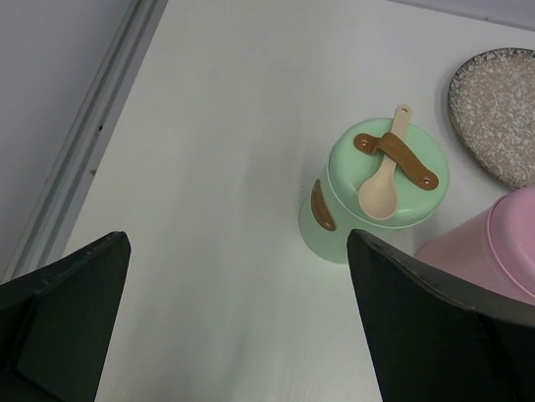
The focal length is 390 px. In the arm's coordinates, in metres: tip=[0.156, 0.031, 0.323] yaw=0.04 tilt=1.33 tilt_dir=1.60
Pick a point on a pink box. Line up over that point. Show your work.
Pink box: at (495, 252)
Spot straight below the gripper: (218, 332)
Offset right in the image ~ 0.233 m
Offset up in the image ~ 0.052 m
Image right, in the arm's axes = (cos(yaw), sin(yaw)) = (cos(0.04), sin(0.04)) = (0.999, 0.040)
Image up, in the arm's axes = (-sin(yaw), cos(yaw)) = (-0.040, 0.999)
Move = offset right * image right + offset up * image up = 0.233 * (0.999, 0.040) + 0.052 * (-0.040, 0.999) = (0.231, 0.061) m
New position = tip + move = (0.156, 0.031) + (0.231, 0.061) = (0.387, 0.092) m
Distance to move = sqrt(0.231**2 + 0.061**2) = 0.239 m
Already lined up (within 0.02 m)? 0.239 >= 0.02, so no
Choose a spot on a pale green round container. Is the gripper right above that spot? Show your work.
Pale green round container: at (348, 168)
Spot straight below the gripper: (218, 332)
Offset right in the image ~ 0.109 m
Offset up in the image ~ 0.122 m
Image right, in the arm's axes = (cos(yaw), sin(yaw)) = (cos(0.04), sin(0.04)) = (0.999, 0.040)
Image up, in the arm's axes = (-sin(yaw), cos(yaw)) = (-0.040, 0.999)
Move = offset right * image right + offset up * image up = 0.109 * (0.999, 0.040) + 0.122 * (-0.040, 0.999) = (0.104, 0.126) m
New position = tip + move = (0.156, 0.031) + (0.104, 0.126) = (0.260, 0.157) m
Distance to move = sqrt(0.104**2 + 0.126**2) = 0.163 m
Lined up (within 0.02 m)? 0.163 >= 0.02, so no
